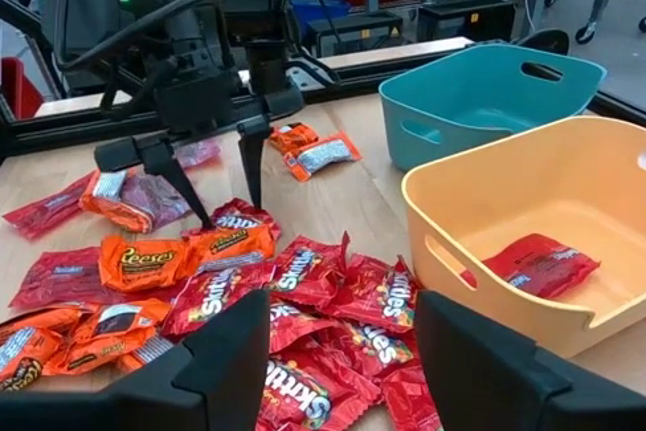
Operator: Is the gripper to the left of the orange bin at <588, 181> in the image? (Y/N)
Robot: Y
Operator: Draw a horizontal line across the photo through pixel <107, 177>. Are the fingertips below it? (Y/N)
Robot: Y.
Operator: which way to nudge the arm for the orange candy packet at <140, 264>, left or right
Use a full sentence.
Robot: Horizontally, the orange candy packet at <140, 264> is offset from the gripper to the left.
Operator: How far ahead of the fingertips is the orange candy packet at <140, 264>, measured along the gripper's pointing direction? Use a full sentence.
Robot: In the pointing direction, the distance still to close between the jaws and the orange candy packet at <140, 264> is 21.4 cm.
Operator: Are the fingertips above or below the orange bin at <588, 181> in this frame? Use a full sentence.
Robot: In the frame, the fingertips are below the orange bin at <588, 181>.
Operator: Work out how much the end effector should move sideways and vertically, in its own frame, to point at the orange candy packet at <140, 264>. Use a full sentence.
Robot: The alignment correction needed for the orange candy packet at <140, 264> in gripper coordinates is 14.1 cm to the left and 9.2 cm down.
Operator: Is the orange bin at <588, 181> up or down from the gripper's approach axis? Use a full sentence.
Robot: For pointing at the orange bin at <588, 181>, the required vertical shift in the gripper's frame is down.
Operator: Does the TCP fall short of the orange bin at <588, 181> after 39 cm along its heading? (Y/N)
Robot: N
